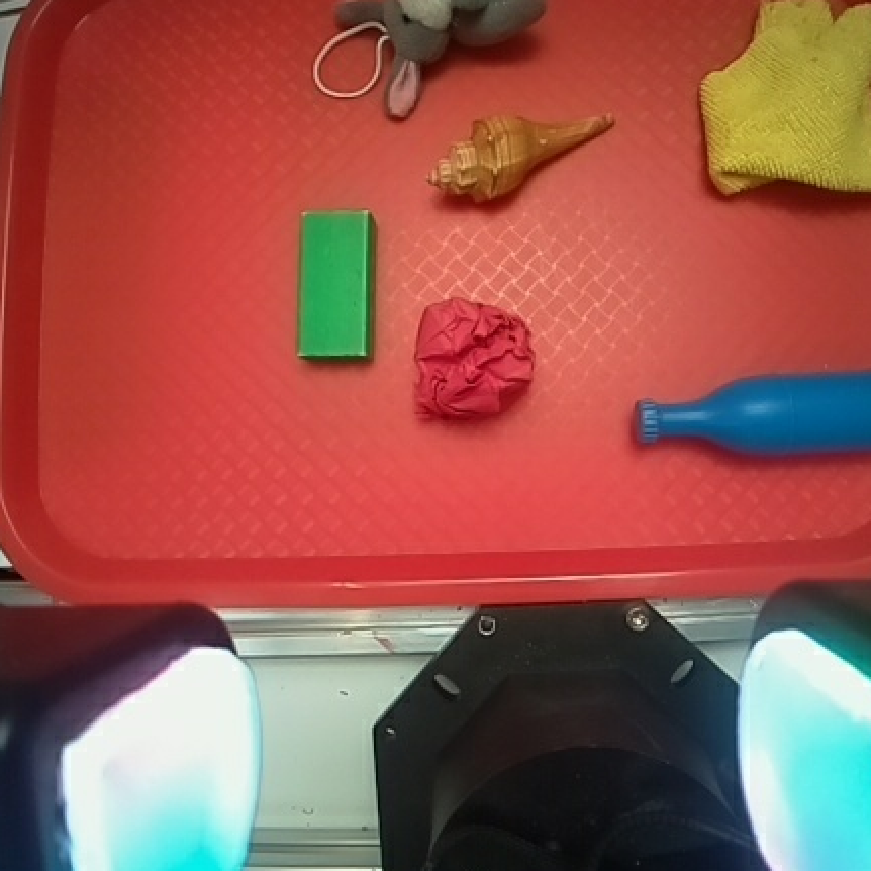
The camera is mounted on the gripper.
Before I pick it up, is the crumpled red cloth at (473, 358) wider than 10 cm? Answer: No.
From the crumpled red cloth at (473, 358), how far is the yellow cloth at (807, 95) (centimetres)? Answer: distance from the crumpled red cloth at (473, 358) to the yellow cloth at (807, 95) is roughly 18.1 cm
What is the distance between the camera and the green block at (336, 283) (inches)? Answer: Relative to the camera, the green block at (336, 283) sits at a depth of 11.2 in.
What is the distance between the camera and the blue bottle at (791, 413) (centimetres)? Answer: The camera is separated from the blue bottle at (791, 413) by 26.2 cm.
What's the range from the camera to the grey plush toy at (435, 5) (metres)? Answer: The distance between the lens and the grey plush toy at (435, 5) is 0.281 m.
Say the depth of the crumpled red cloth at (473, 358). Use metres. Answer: The crumpled red cloth at (473, 358) is at a depth of 0.273 m.
